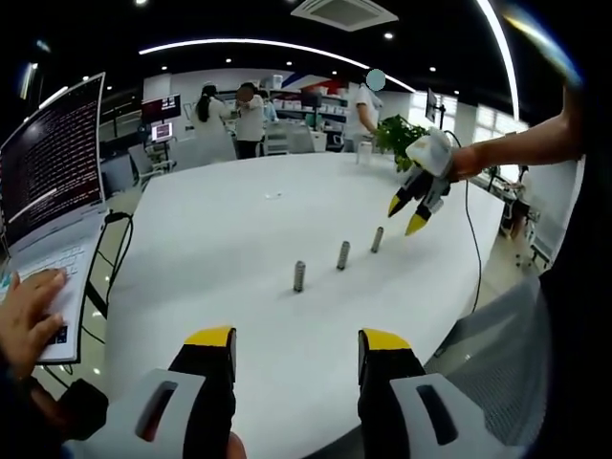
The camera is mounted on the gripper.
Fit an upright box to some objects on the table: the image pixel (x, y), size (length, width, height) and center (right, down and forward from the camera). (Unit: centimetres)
- silver metal cylinder: [299, 269], [1.4, 0.7, 5.6], [-1.0, 7.6, 29.8] cm

